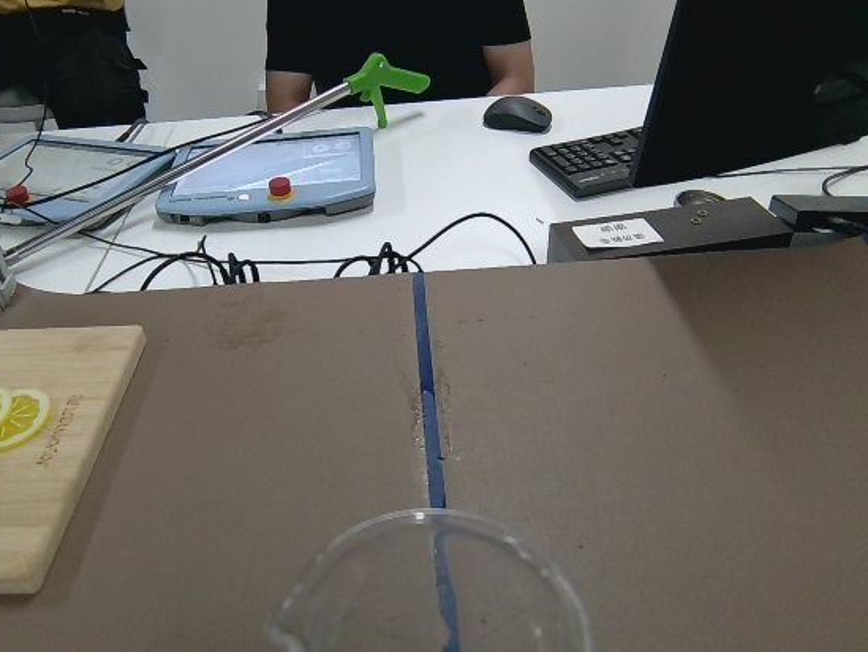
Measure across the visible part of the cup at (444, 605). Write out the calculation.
True size ~ 16.2 cm
Opposite edges: (280, 605), (581, 605)
Size in pixels = 581 - 280 = 301 px
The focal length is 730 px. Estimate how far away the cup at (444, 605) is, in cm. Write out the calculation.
Depth = focal length * true size / size in pixels = 730 * 16.2 / 301 = 39.3 cm
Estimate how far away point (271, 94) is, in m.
1.431
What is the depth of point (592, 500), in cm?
45.2
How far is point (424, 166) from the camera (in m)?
1.074
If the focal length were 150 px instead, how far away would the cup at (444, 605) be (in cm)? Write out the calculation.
Depth = focal length * true size / size in pixels = 150 * 16.2 / 301 = 8.1 cm
